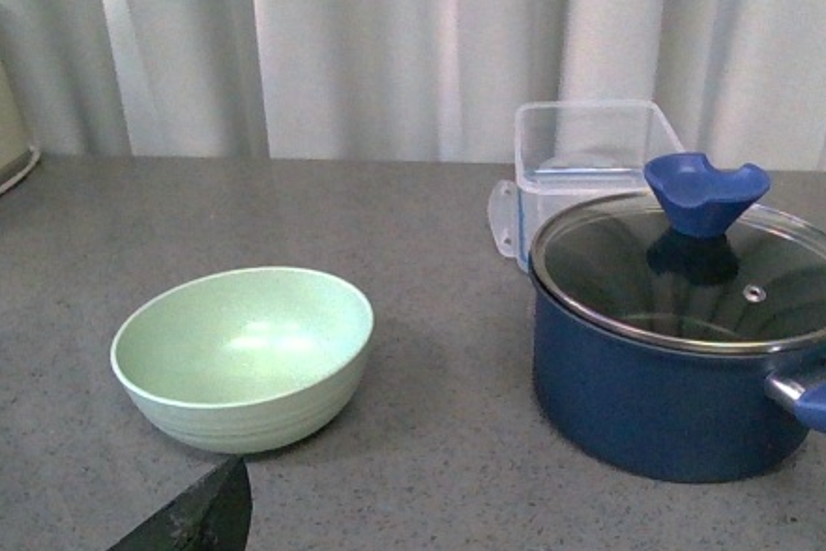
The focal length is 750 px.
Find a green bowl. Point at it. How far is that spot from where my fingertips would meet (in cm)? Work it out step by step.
Where the fingertips would meet: pixel (538, 476), depth ≈ 10.0 cm
Green bowl: pixel (240, 360), depth ≈ 45.0 cm
Forward = object depth - fingertip depth = 45.0 - 10.0 = 35.0 cm
Right of the fingertips ≈ -15.2 cm
Down from the fingertips ≈ 0.9 cm
Distance = √(forward² + right² + down²) = √(35.0² + (-15.2)² + 0.9²) = 38.2 cm
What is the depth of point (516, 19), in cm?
70.0
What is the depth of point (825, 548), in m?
0.34
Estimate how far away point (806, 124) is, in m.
0.74
